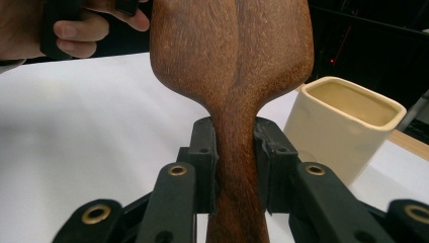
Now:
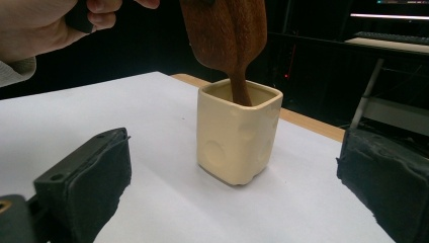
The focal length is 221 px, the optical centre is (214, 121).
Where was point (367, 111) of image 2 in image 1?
[422, 114]
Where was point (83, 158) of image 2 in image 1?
on the gripper
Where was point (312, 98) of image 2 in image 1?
hidden
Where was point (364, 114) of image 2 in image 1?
[418, 117]
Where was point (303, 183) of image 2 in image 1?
hidden
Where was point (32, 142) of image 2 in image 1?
[94, 113]
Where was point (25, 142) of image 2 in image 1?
[87, 112]
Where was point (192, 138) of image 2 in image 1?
hidden
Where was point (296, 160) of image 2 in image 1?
[382, 180]
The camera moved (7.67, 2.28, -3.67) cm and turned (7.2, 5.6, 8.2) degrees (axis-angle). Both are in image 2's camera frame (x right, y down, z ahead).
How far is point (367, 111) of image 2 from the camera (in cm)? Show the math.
Match in image 1: (422, 114)
Lens distortion: small
Without the rotation = (422, 114) rotated by (-7.2, -5.6, -8.2) degrees = (383, 115)
Parallax in x = 383 - 367 = 16 px
Pixels from centre = 383 - 214 = 169 px
Depth = (focal length · move right - pixels from centre · move ahead) / parallax = (221 · 7.67 - 169 · (-3.67)) / 16 = (1695.07 - (-620.23)) / 16 = 2315.3 / 16 = 144.7 cm
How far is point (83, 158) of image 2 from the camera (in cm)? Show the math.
Match in image 1: it moves with the camera, so can't triangulate
Depth ≈ 6.5 cm
